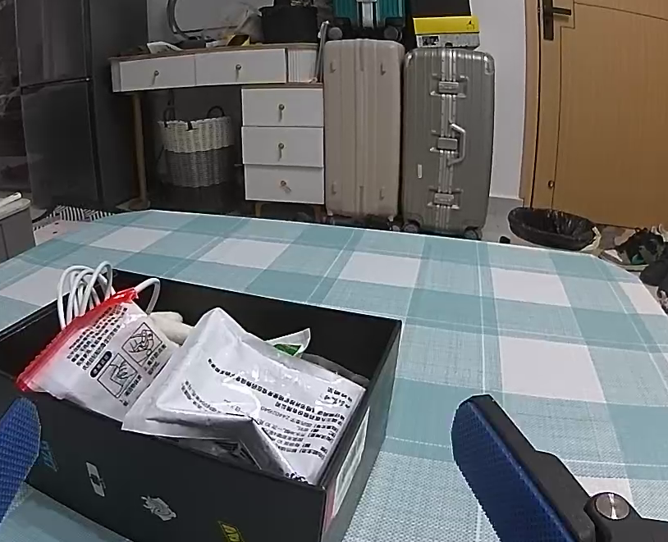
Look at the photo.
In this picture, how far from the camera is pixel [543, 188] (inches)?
roughly 88.3 inches

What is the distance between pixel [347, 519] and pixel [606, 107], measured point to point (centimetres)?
roughly 237.7 centimetres

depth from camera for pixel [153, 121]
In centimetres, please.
roughly 229.1 centimetres

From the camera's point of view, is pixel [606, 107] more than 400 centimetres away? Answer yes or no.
no

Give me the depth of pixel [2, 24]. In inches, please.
roughly 81.1 inches

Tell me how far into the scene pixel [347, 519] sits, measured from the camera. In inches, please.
roughly 7.7 inches

